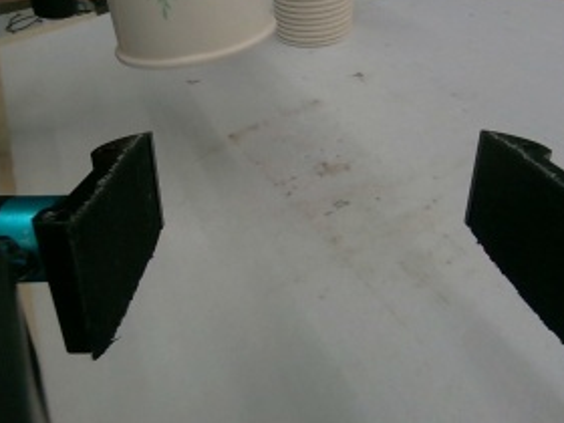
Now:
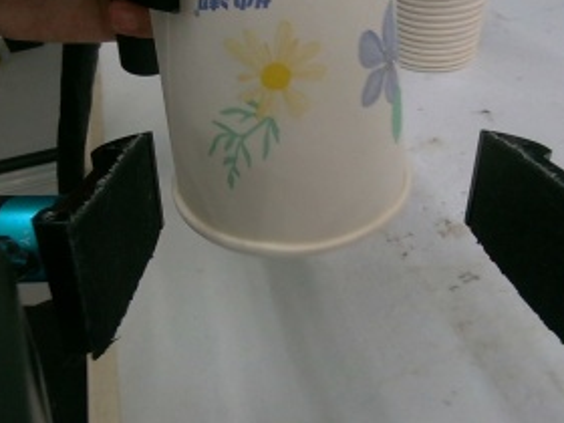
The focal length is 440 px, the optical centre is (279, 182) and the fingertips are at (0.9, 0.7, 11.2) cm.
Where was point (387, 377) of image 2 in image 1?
[274, 288]
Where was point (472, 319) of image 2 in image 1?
[343, 234]
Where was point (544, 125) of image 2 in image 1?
[405, 81]
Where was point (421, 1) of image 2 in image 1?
out of view
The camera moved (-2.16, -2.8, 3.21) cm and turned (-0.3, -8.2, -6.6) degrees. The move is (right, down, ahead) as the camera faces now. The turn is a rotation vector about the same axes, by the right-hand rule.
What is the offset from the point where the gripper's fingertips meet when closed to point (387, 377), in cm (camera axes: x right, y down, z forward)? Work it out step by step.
Same point in image 1: (274, 288)
Lens distortion: small
With the camera's turn undone = (274, 288) rotated by (0.3, 8.2, 6.6) degrees = (325, 289)
Parallax in y = 289 - 377 = -88 px
Pixels from centre = 289 - 182 = 107 px
Depth = (focal length × move down - pixels from centre × move ahead) / parallax = (440 × (-2.8) - 107 × 3.21) / (-88) = (-1232 - 343.47) / (-88) = -1575.47 / (-88) = 17.9 cm
Right of the camera = (x - centre x) × depth / focal length = (387 - 279) × 17.9 / 440 = 4.4 cm
Down from the camera = (y - centre y) × depth / focal length = (377 - 182) × 17.9 / 440 = 7.9 cm
From the fingertips = (right, down, depth) - fingertips = (4.4, 7.9, 17.9) - (0.9, 0.7, 11.2) = (3.5, 7.2, 6.7) cm
Is that point where the fingertips would close? no
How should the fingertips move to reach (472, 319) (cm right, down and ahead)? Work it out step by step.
Same point in image 1: (343, 234)
Lens distortion: small
With the camera's turn undone = (343, 234) rotated by (0.3, 8.2, 6.6) degrees = (402, 244)
Parallax in y = 244 - 319 = -75 px
Pixels from centre = 244 - 182 = 62 px
Depth = (focal length × move down - pixels from centre × move ahead) / parallax = (440 × (-2.8) - 62 × 3.21) / (-75) = (-1232 - 199.02) / (-75) = -1431.02 / (-75) = 19.1 cm
Right of the camera = (x - centre x) × depth / focal length = (472 - 279) × 19.1 / 440 = 8.4 cm
Down from the camera = (y - centre y) × depth / focal length = (319 - 182) × 19.1 / 440 = 5.9 cm
From the fingertips = (right, down, depth) - fingertips = (8.4, 5.9, 19.1) - (0.9, 0.7, 11.2) = (7.5, 5.2, 7.9) cm
Is that point where the fingertips would close? no
